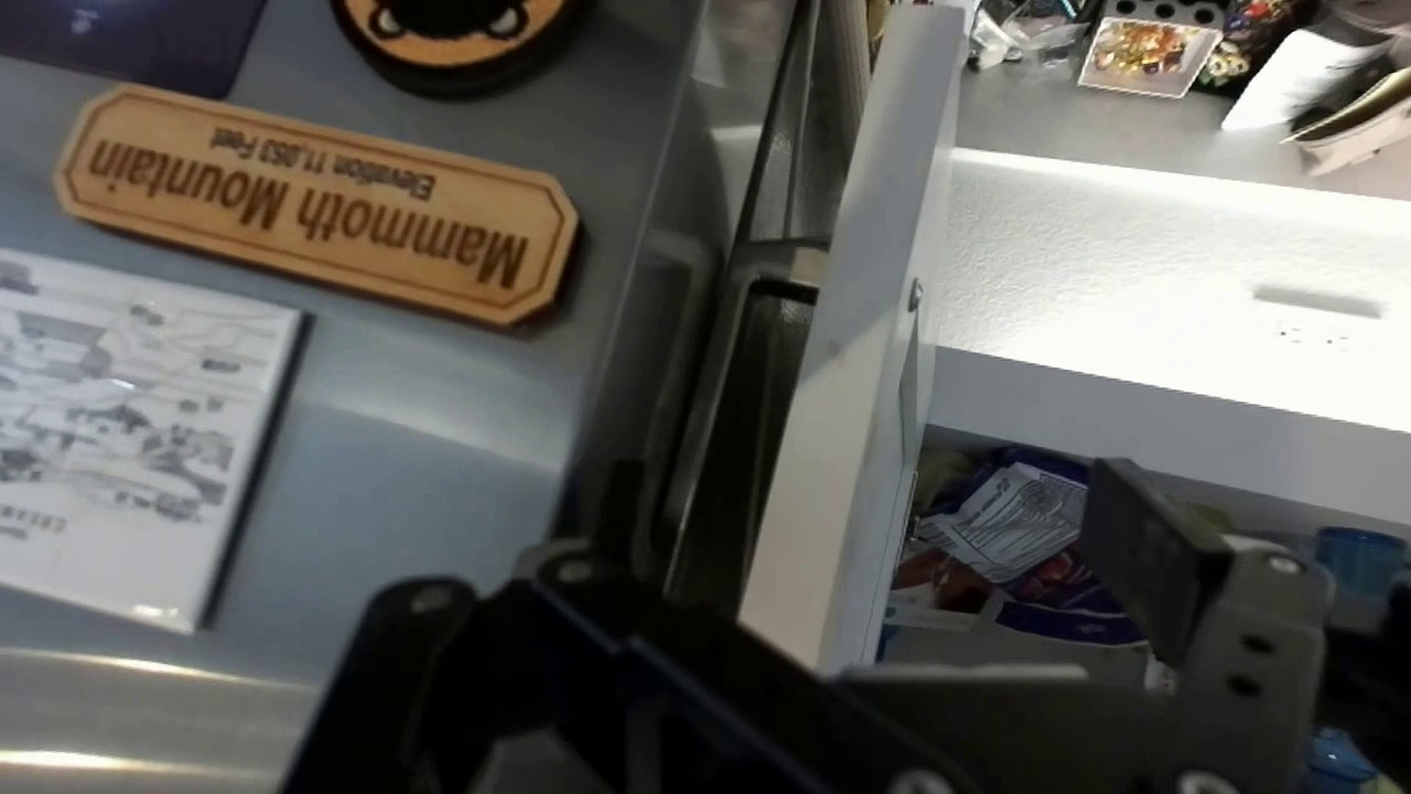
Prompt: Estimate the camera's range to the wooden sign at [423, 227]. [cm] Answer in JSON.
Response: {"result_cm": 15.9}

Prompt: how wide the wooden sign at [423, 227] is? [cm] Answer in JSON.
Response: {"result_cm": 3.1}

